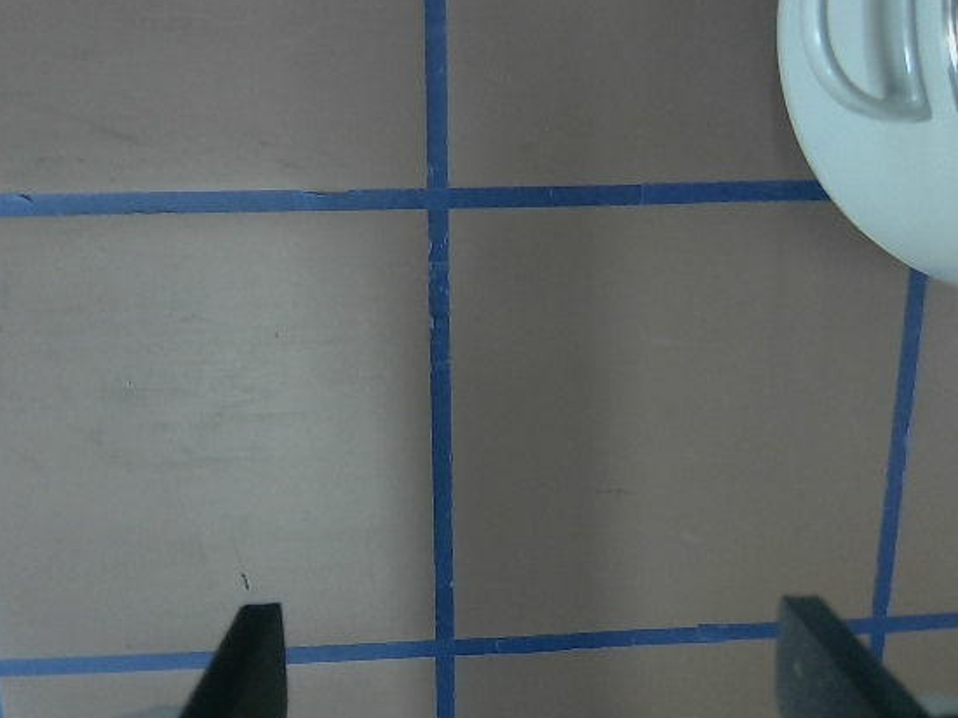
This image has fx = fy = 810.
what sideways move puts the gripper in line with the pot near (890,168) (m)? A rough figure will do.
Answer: right: 0.15 metres
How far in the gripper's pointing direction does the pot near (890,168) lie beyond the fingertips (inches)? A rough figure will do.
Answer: 6 inches
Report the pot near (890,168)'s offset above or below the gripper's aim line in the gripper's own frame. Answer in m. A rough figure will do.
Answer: up: 0.10 metres
